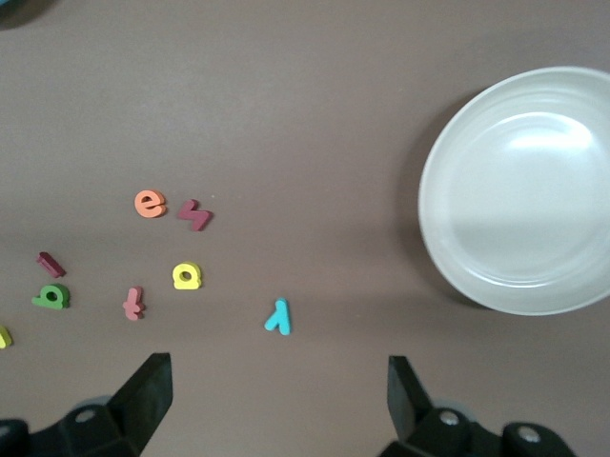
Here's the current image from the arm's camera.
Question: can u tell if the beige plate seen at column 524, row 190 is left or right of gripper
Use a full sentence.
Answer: To reach the beige plate, the hand has to go right.

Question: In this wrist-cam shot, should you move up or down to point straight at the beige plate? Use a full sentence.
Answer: As shown by the wrist cam, the gripper reaches the beige plate in aim by moving up.

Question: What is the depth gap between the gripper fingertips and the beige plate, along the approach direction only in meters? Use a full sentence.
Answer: The approach depth from the fingertips to the beige plate is about 0.156 m.

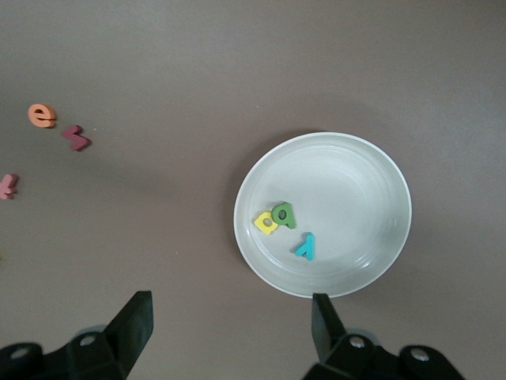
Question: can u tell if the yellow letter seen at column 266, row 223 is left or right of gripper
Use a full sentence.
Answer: To reach the yellow letter seen at column 266, row 223, the hand has to go right.

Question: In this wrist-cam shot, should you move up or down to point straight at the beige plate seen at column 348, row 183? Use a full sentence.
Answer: As shown by the wrist cam, the gripper reaches the beige plate seen at column 348, row 183 in aim by moving up.

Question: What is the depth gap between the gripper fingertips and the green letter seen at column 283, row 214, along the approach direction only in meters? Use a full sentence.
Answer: The approach depth from the fingertips to the green letter seen at column 283, row 214 is about 0.198 m.

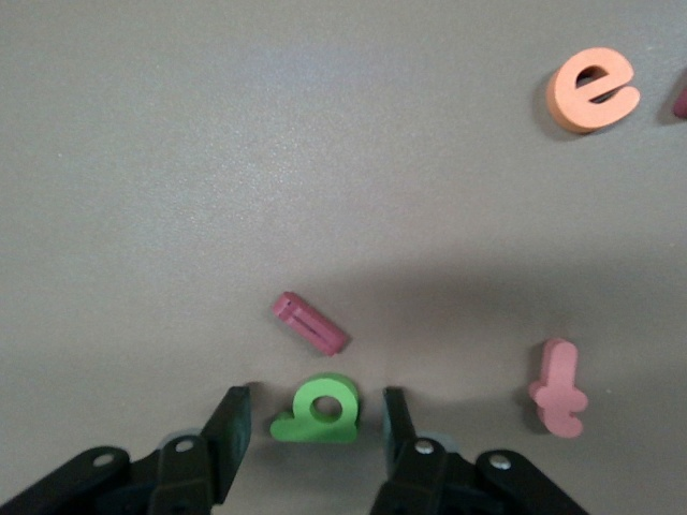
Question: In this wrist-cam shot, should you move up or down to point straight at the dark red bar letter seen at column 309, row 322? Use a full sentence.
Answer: As shown by the wrist cam, the gripper reaches the dark red bar letter seen at column 309, row 322 in aim by moving up.

